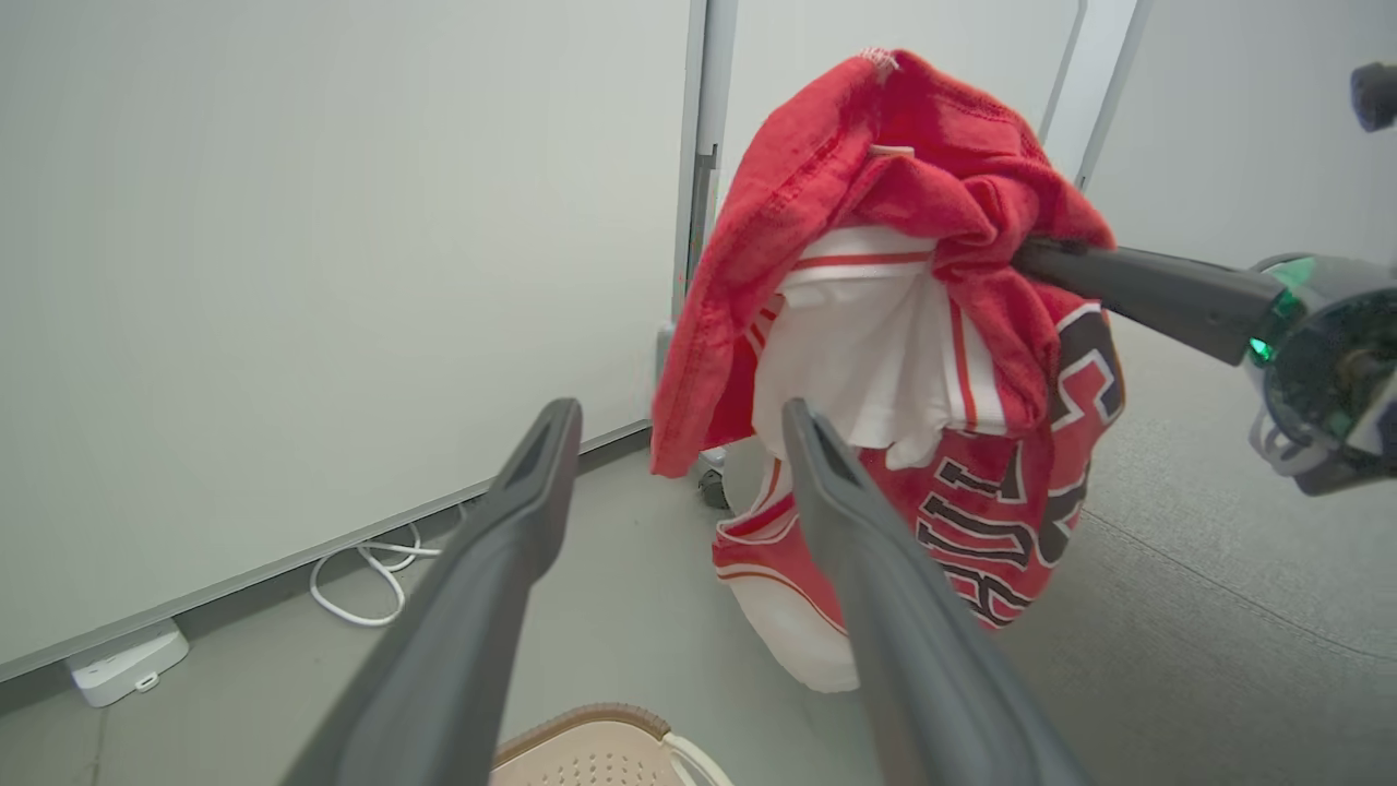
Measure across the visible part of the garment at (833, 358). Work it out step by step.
Actual size ≈ 14.4 cm
Endpoints: (687, 300), (1088, 461)
Size in pixels = √((1088 - 687)² + (461 - 300)²) = 432 px
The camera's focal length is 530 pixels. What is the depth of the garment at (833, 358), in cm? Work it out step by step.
Distance from the camera = focal length · actual size / size in pixels = 530 · 14.4 / 432 = 17.7 cm
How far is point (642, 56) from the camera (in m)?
0.63
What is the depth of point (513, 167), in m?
0.58
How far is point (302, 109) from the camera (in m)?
0.45
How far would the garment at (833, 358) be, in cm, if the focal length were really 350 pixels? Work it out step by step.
Distance from the camera = focal length · actual size / size in pixels = 350 · 14.4 / 432 = 11.7 cm
